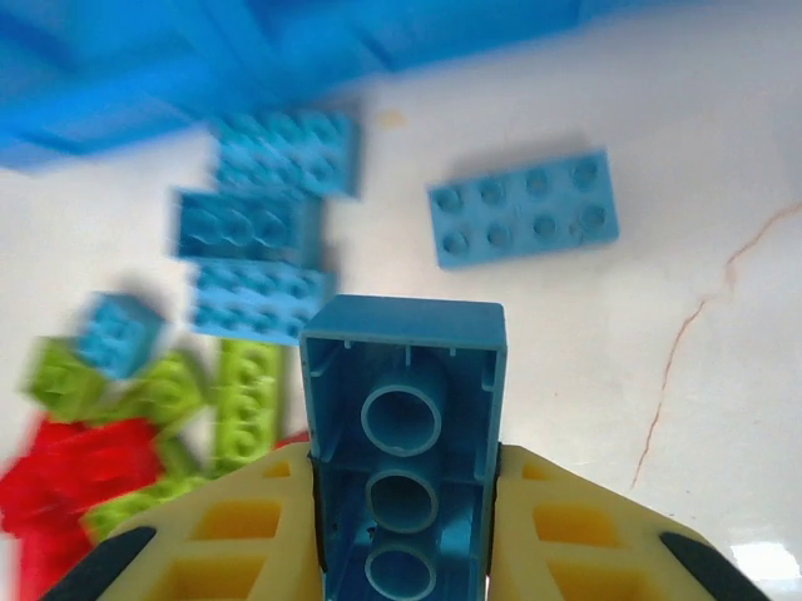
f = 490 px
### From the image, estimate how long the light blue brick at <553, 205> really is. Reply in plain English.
Somewhere around 6.2cm.

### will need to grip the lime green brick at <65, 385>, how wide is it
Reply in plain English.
Roughly 3.8cm.

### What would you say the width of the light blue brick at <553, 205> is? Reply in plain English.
Roughly 3.1cm.

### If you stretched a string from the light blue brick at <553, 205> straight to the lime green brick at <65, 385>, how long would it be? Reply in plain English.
About 24.1cm, straight-line.

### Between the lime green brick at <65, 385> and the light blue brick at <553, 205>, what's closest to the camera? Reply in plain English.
The light blue brick is nearer the lens.

